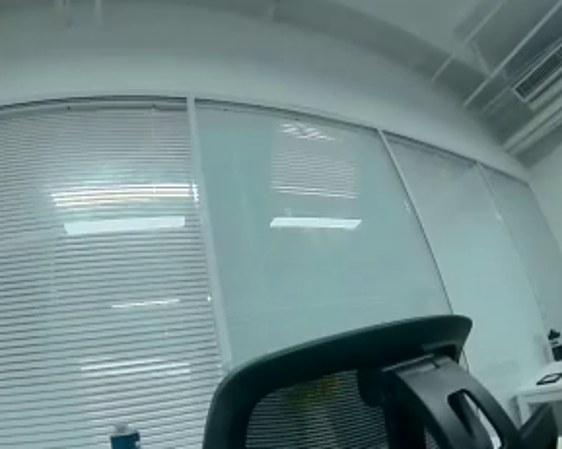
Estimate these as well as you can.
The distance between the lens and the surface at column 485, row 294 is 1.44m.
Depth-wise, of the surface at column 57, row 253 and the surface at column 504, row 195, the nearer is the surface at column 57, row 253.
In camera coordinates, the surface at column 292, row 292 has a depth of 1.00m.
